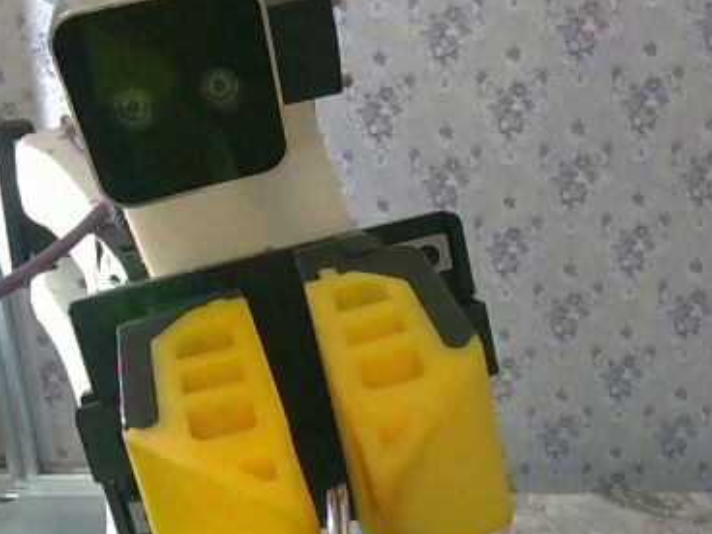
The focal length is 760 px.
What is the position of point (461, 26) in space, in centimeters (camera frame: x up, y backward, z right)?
(20.6, -66.1, 9.0)

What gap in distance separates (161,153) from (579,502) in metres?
0.64

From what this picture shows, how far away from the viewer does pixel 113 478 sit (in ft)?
0.57

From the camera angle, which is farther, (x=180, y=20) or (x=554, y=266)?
(x=554, y=266)

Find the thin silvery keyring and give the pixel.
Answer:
(333, 517)

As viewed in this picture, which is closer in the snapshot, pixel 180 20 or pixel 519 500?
pixel 180 20

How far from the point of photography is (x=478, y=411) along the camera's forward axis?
0.396ft

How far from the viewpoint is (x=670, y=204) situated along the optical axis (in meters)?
0.70

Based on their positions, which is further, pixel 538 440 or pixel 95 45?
pixel 538 440

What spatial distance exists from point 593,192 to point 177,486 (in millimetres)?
640

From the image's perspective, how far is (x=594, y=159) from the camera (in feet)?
2.26

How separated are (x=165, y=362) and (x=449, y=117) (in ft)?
1.90

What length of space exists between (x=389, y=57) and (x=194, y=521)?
1.980ft

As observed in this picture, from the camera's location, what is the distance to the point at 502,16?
65.8 cm

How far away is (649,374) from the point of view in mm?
741

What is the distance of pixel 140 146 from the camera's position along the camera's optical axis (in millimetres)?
163

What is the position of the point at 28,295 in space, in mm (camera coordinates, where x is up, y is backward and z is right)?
(-28, -738, -326)

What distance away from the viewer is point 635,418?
75.4 centimetres
